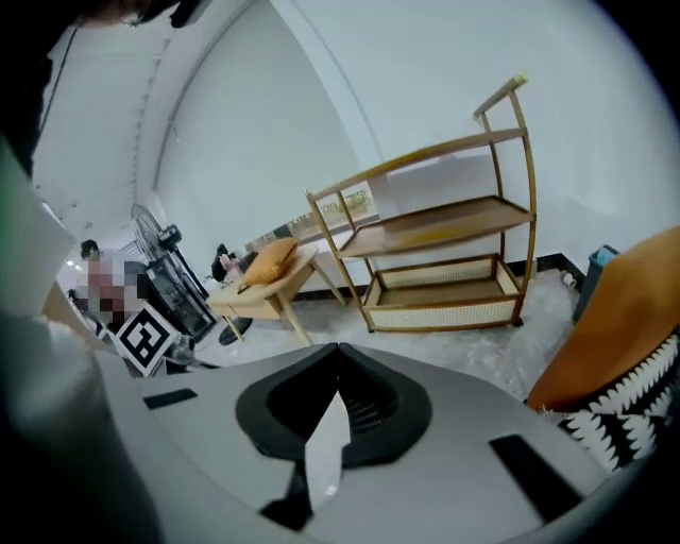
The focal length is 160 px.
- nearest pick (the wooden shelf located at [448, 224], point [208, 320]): the wooden shelf located at [448, 224]
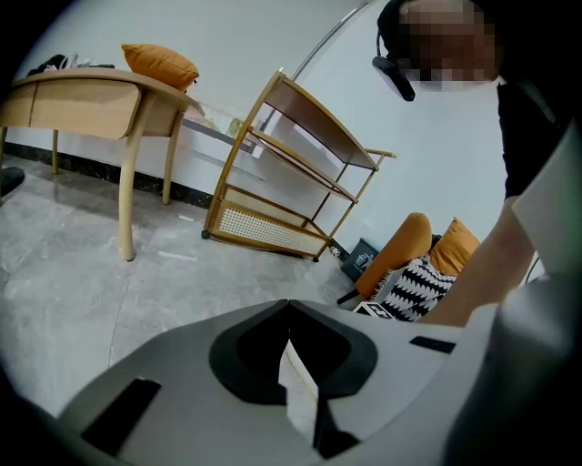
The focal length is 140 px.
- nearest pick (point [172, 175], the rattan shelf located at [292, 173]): point [172, 175]
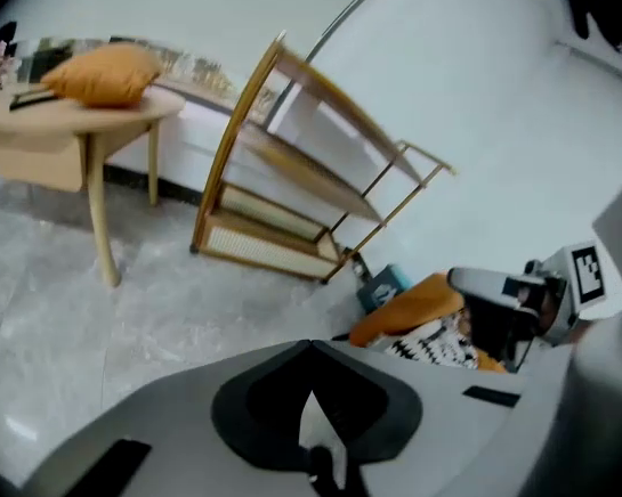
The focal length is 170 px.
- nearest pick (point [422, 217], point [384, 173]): point [384, 173]
